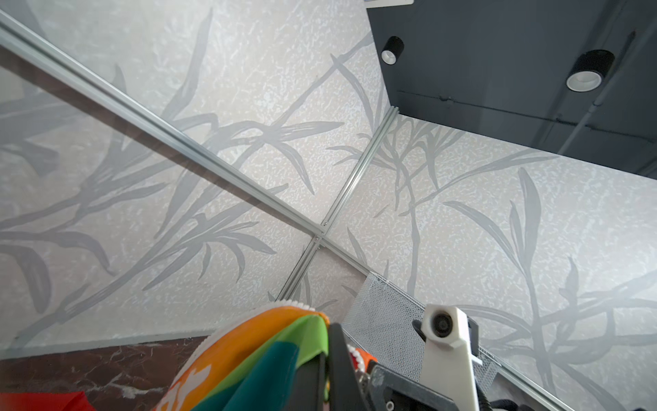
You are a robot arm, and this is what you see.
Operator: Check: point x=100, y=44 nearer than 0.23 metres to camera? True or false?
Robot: false
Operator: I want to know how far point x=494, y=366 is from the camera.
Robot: 0.55 metres
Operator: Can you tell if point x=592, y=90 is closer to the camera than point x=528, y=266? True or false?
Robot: false
